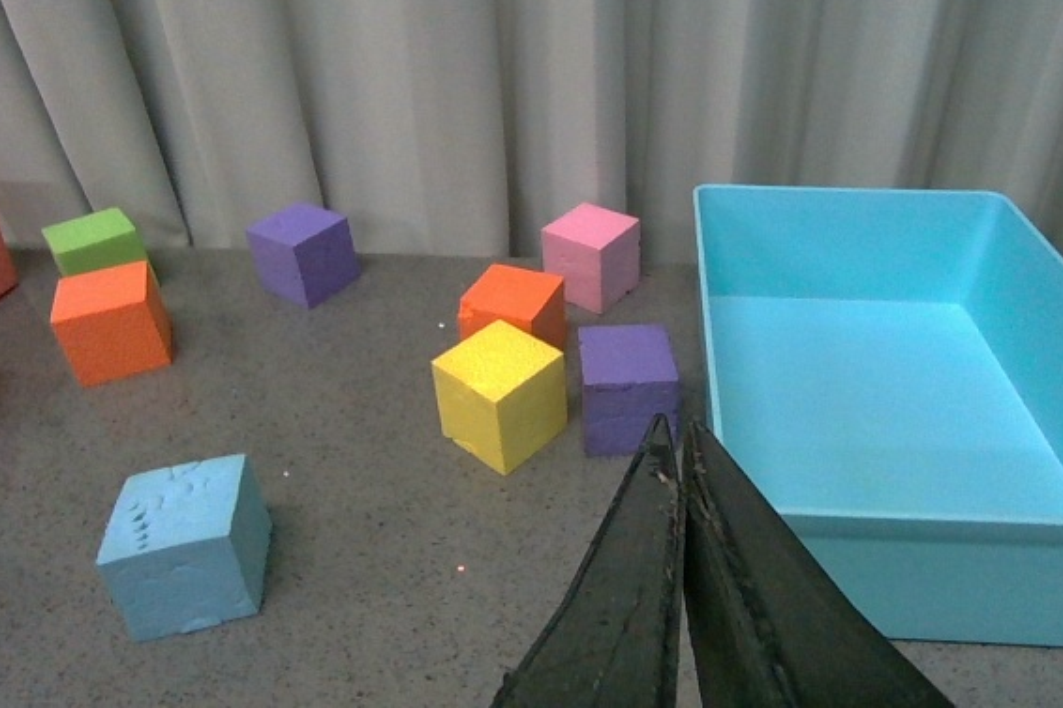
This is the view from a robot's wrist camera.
Q: Please work out how wide the block at (x=183, y=556) is. (Unit: millimetres) No need to be exact.
A: I'd estimate 84 mm.
Q: From this vantage point, how far off is the block at (x=183, y=556) (millimetres)? No need to be exact.
A: 352 mm from the camera.
